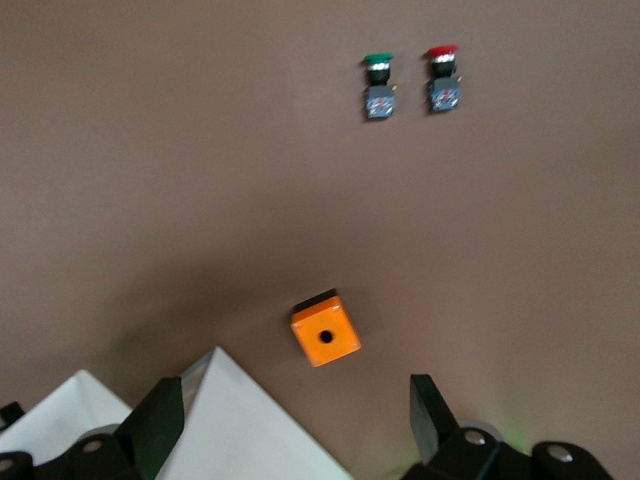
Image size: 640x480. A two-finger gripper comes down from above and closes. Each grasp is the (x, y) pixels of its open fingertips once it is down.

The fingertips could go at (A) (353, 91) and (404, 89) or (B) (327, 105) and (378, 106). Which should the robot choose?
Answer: A

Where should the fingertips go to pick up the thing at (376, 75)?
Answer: [[357, 88], [400, 85]]

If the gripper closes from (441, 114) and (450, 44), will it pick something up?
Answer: Yes

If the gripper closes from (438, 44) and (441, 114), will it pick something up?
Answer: Yes

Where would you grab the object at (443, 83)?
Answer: [[420, 81], [463, 78]]

